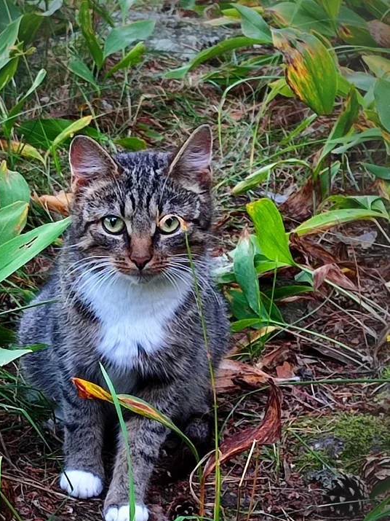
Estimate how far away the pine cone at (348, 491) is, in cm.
282.0
